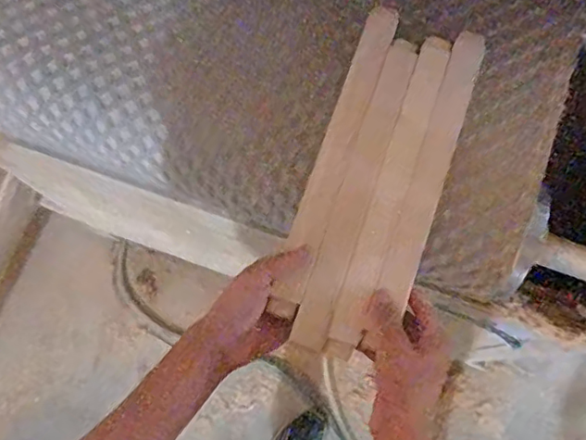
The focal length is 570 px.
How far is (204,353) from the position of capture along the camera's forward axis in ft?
1.595

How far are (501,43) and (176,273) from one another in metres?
1.218

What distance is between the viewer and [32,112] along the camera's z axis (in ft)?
2.024

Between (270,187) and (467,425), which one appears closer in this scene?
(270,187)

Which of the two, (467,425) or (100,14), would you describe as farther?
(467,425)

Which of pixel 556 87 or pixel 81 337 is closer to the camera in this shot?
pixel 556 87

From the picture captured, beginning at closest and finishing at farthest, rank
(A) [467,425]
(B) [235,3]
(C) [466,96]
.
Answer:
1. (C) [466,96]
2. (B) [235,3]
3. (A) [467,425]

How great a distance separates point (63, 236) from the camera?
1515 millimetres

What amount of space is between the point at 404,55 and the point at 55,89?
360 mm

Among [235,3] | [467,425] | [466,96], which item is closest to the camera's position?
[466,96]

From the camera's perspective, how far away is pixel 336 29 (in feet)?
1.957

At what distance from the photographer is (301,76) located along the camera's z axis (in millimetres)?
591

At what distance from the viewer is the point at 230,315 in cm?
49.6

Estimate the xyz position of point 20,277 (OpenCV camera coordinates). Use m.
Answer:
(-0.706, 0.149, 1.512)

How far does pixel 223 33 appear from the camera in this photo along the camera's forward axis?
612 millimetres

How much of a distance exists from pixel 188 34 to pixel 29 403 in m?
1.190

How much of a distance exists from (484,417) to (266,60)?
3.674ft

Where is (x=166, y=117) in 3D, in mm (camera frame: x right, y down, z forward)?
(-129, -105, 589)

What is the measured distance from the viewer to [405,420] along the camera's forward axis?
1.376m

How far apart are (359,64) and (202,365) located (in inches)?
12.68

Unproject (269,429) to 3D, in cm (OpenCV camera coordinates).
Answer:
(-5.5, 50.8, 138.5)

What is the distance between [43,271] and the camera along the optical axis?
1515 mm

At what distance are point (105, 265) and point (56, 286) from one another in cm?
13.5
